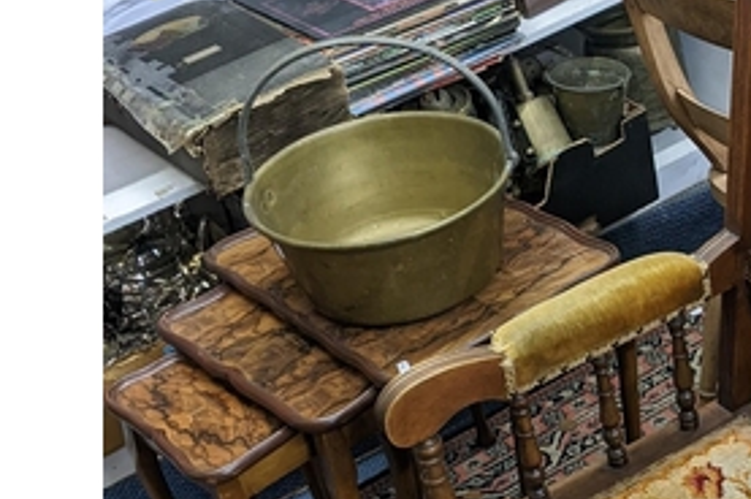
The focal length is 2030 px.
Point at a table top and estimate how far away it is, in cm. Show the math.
Position in the image: (427, 337)
Edges: (220, 277), (616, 256)
Apparent size = √((616 - 220)² + (277 - 256)²) = 397 px
Actual size ≈ 42.6 cm
Depth = focal length × actual size / apparent size = 2030 × 42.6 / 397 = 217.8 cm
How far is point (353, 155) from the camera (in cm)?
223.6
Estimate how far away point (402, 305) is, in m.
2.089
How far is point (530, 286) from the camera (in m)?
2.167
